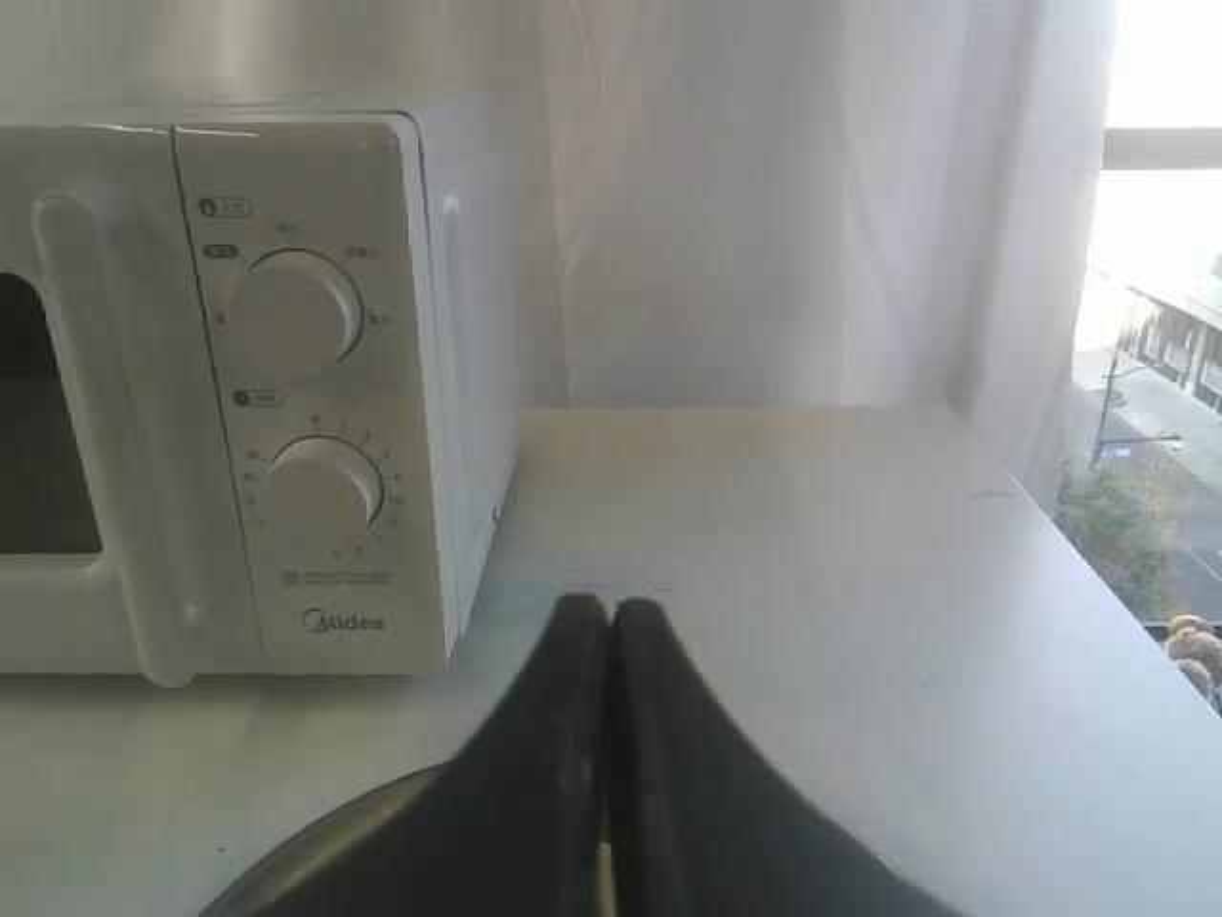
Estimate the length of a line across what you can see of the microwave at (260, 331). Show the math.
Actual span ≈ 23.5 cm
Opposite edges: (260, 109), (260, 671)
Span in pixels = 671 - 109 = 562 px
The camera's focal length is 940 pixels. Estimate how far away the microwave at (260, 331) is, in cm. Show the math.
Distance from the camera = focal length * actual span / span in pixels = 940 * 23.5 / 562 = 39.3 cm
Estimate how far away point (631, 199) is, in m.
0.750
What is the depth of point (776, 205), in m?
0.748
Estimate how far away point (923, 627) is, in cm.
47.3
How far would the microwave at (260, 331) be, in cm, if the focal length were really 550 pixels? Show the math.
Distance from the camera = focal length * actual span / span in pixels = 550 * 23.5 / 562 = 23.0 cm
